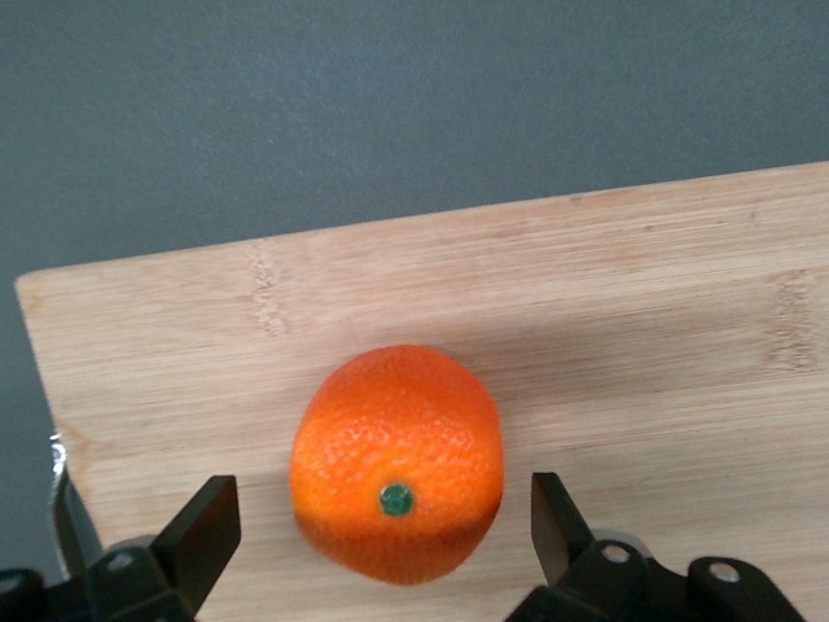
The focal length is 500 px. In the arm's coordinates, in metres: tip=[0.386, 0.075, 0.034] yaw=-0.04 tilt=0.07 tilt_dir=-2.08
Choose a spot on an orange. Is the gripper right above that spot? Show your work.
Orange: pixel (395, 480)
Spot straight below the gripper: (386, 506)
Gap right in the image ≈ 0.006 m
Gap up in the image ≈ 0.025 m
Image right, in the arm's axes = (cos(yaw), sin(yaw)) = (cos(-0.04), sin(-0.04)) = (0.999, -0.040)
Image up, in the arm's axes = (-sin(yaw), cos(yaw)) = (0.040, 0.999)
Move = gap right * image right + gap up * image up = 0.006 * (0.999, -0.040) + 0.025 * (0.040, 0.999) = (0.007, 0.025) m
New position = tip + move = (0.386, 0.075) + (0.007, 0.025) = (0.393, 0.100) m
Length of the move = sqrt(0.007^2 + 0.025^2) = 0.026 m
Lined up (within 0.02 m)? 0.026 >= 0.02, so no
